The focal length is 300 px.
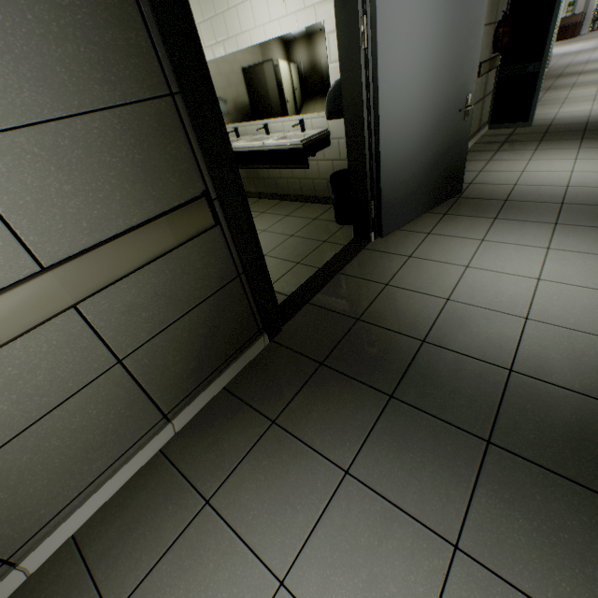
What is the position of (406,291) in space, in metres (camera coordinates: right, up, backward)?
(0.89, 0.06, -2.47)

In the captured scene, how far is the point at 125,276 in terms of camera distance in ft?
4.42

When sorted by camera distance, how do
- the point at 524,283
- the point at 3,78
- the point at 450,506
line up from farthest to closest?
1. the point at 524,283
2. the point at 450,506
3. the point at 3,78

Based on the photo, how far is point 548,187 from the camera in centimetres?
347

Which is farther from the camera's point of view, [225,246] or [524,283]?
[524,283]

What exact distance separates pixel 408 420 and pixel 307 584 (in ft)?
2.81

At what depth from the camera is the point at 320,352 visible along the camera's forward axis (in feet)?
6.98

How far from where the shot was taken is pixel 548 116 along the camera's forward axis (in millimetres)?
5859

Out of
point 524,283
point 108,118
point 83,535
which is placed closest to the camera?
point 108,118

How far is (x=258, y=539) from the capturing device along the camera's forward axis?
1326 mm

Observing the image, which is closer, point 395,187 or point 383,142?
point 383,142

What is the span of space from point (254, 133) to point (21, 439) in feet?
14.7

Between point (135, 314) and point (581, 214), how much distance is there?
12.9ft

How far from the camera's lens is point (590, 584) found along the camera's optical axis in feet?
3.42

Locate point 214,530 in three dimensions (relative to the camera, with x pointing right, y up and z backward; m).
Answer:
(-0.39, -1.07, -1.39)

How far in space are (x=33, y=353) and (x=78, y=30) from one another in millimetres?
1208

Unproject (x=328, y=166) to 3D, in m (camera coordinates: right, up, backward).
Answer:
(0.40, 1.78, -4.02)

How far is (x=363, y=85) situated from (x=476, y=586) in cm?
309

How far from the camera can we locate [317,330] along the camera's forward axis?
231 centimetres

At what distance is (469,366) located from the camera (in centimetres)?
181

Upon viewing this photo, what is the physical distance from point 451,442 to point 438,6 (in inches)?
128

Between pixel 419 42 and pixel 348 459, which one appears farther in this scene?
pixel 419 42

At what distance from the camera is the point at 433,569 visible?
1146 millimetres
